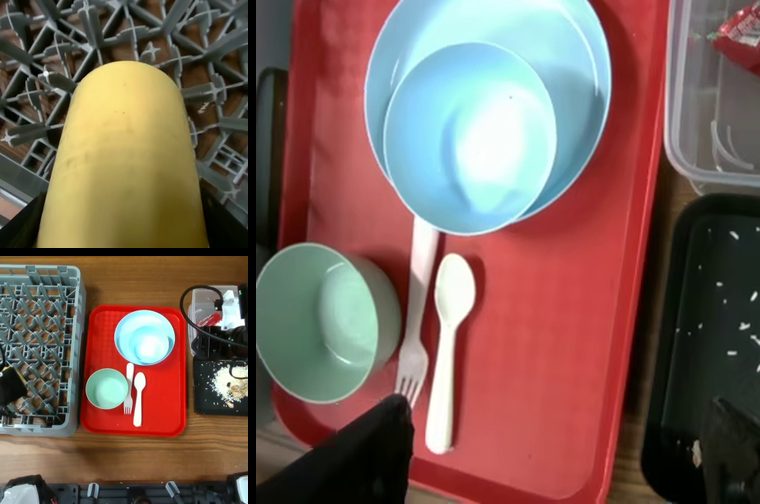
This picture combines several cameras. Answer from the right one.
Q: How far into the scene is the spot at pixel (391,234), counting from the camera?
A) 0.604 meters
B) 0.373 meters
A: B) 0.373 meters
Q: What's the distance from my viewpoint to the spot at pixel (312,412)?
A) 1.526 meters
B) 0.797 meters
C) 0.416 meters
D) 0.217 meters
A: C) 0.416 meters
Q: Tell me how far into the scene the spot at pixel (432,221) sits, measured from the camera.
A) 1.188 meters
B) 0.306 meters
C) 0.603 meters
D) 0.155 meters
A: B) 0.306 meters
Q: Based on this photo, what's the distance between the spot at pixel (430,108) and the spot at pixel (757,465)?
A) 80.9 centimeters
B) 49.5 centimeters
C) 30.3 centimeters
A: C) 30.3 centimeters
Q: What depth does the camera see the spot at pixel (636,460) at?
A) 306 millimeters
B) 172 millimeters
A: A) 306 millimeters
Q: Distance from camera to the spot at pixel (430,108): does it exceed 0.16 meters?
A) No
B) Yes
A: B) Yes
